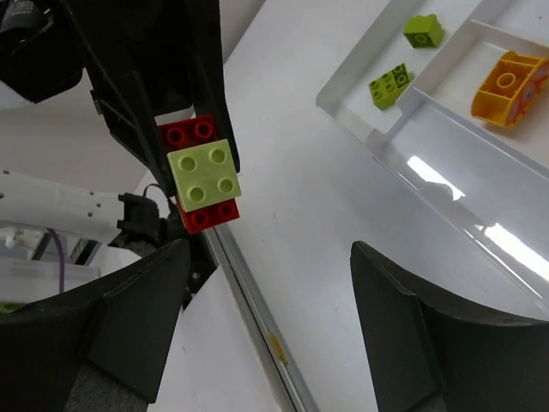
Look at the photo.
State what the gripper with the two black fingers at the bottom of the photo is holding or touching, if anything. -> It is open and isn't holding or touching anything.
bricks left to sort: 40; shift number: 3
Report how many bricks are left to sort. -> 40 bricks
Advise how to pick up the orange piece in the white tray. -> Grip it gently by opposite sides
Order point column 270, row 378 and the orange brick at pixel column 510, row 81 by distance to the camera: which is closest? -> The orange brick at pixel column 510, row 81
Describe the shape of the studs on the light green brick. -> Round
